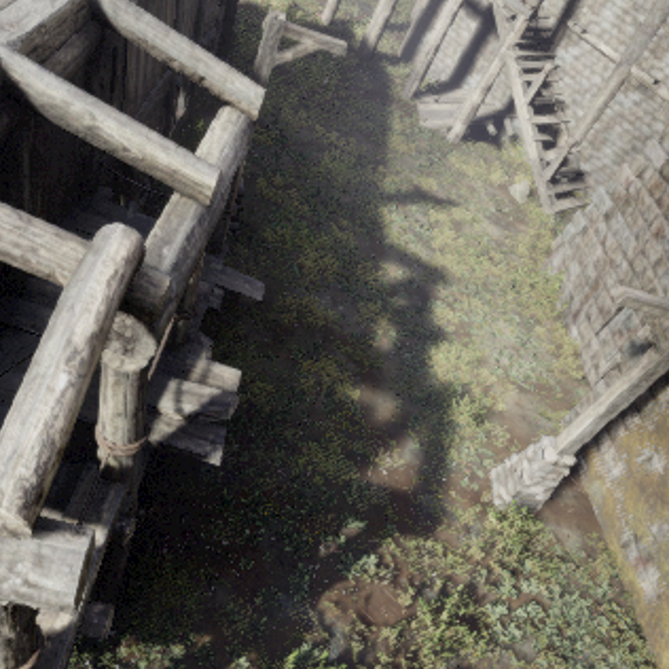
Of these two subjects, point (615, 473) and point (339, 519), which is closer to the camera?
point (339, 519)

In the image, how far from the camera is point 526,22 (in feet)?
65.2

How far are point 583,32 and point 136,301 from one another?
19.5m

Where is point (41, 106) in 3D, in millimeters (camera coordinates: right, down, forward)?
(-2987, -2303, 7169)

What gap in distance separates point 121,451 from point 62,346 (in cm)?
232

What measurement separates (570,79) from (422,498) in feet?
50.9

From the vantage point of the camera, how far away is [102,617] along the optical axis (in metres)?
6.54

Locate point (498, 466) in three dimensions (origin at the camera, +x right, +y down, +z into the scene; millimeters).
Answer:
(3162, 2568, 12789)

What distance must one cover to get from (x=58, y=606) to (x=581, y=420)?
8911 millimetres

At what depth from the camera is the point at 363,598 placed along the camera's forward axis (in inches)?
417

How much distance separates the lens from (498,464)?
1338cm

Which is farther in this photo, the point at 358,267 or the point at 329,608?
the point at 358,267

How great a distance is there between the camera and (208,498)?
10.9 metres

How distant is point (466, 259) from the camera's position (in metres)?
18.1

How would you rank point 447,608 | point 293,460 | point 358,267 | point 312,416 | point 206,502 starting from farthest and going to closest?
point 358,267 > point 312,416 > point 293,460 > point 206,502 > point 447,608

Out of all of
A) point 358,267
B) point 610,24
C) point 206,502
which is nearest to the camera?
point 206,502

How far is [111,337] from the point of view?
635 cm

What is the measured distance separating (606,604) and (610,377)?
168 inches

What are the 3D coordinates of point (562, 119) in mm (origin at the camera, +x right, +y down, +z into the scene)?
(7219, -6729, 21592)

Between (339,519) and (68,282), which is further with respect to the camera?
(339,519)

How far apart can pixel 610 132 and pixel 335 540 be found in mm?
16169

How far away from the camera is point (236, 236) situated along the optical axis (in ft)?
50.7

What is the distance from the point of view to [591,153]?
21.6 metres
